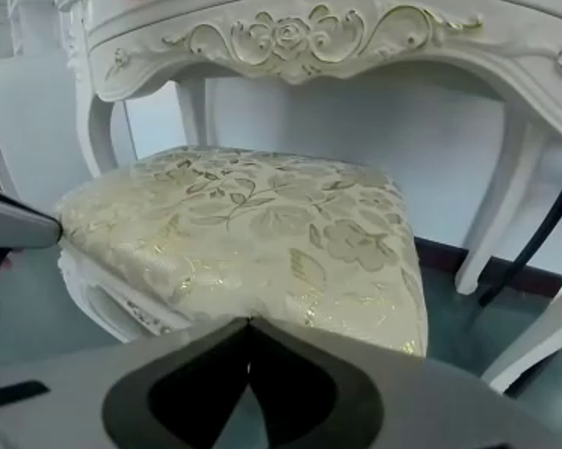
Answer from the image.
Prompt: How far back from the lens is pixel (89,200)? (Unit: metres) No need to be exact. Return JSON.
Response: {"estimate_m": 0.15}

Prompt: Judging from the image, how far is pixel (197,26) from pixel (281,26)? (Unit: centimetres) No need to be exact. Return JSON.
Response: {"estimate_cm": 11}

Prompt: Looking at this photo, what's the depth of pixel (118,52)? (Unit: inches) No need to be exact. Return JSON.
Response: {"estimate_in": 9}

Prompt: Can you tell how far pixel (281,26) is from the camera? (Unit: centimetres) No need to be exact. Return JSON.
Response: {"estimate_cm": 17}

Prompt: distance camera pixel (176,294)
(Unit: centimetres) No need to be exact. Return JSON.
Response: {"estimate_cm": 12}

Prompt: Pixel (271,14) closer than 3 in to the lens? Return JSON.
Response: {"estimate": false}

